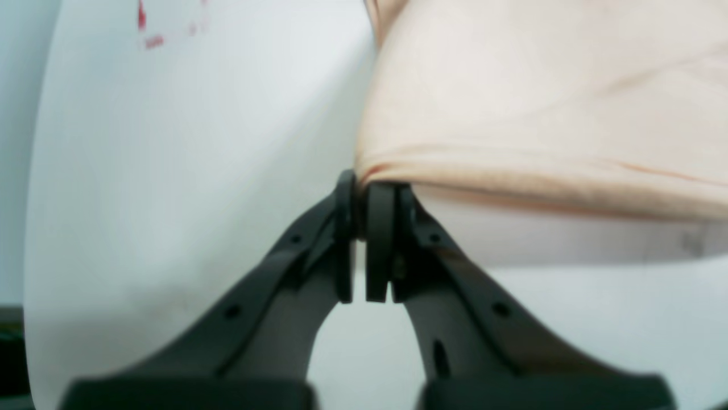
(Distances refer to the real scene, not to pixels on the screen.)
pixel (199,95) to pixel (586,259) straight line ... 31.8 centimetres
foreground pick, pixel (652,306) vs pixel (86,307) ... pixel (652,306)
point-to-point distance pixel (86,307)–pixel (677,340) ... 41.2 centimetres
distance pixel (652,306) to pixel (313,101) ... 25.2 centimetres
